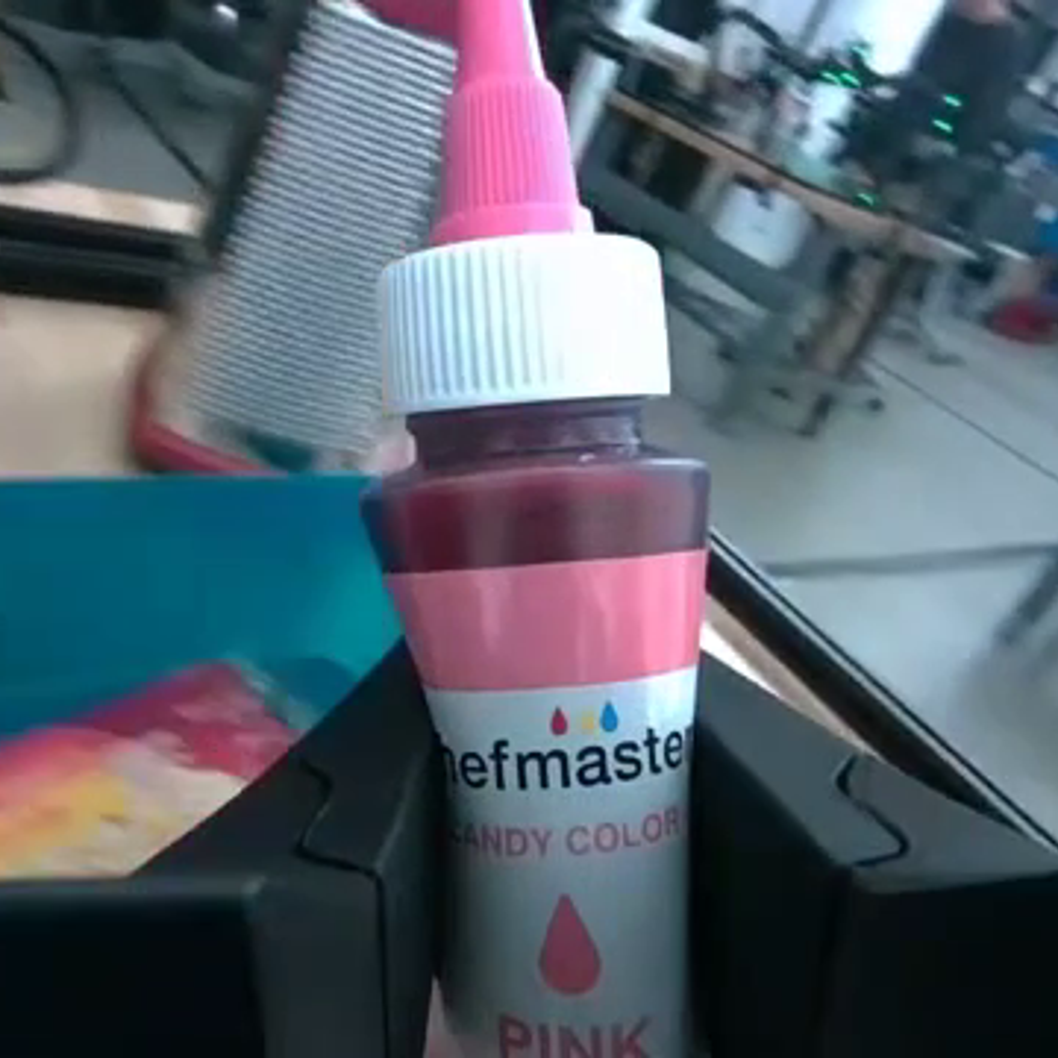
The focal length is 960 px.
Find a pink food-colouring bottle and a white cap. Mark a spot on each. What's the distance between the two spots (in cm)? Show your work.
Pink food-colouring bottle: pixel (539, 527), depth ≈ 7.6 cm
White cap: pixel (524, 312), depth ≈ 7.8 cm
Offset in the image plane ≈ 1.8 cm
Depth offset = 7.8 − 7.6 = 0.2 cm
Total distance = √(offset in the image plane² + depth offset²) = √(1.8² + 0.2²) = 1.8 cm
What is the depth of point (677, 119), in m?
3.455
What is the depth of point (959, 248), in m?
3.225
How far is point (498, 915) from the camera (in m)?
0.079
